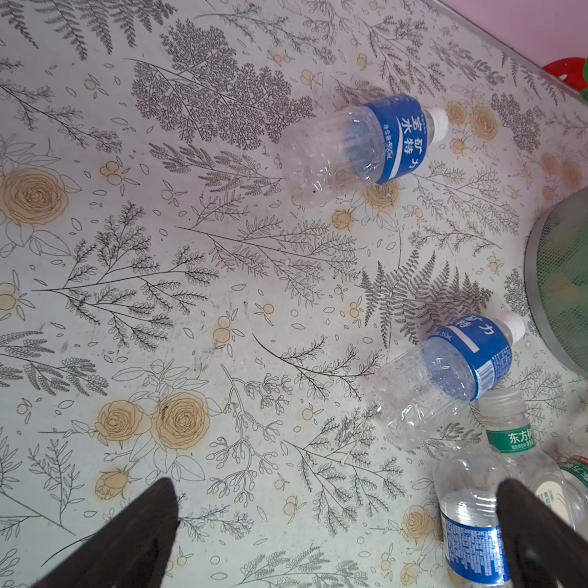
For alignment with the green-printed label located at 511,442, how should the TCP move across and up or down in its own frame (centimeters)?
15.9 cm to the right and 14.8 cm down
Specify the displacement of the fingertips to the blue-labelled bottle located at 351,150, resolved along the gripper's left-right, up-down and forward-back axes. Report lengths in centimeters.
1.2 cm to the right, 7.6 cm up and 22.0 cm forward
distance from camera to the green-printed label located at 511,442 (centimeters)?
roughly 29.9 cm
